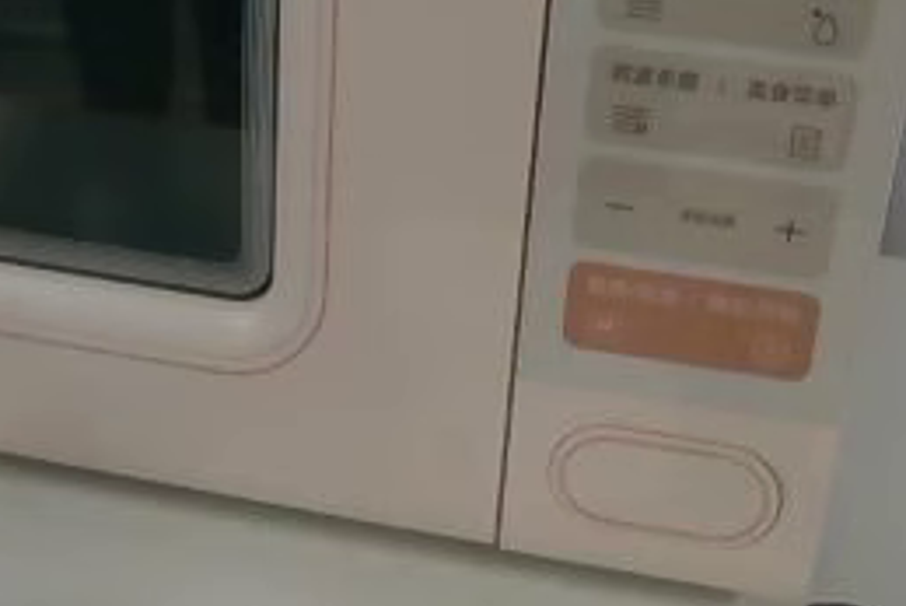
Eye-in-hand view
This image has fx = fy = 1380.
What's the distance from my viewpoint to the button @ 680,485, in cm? 34.3 cm
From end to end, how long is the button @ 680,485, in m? 0.056 m
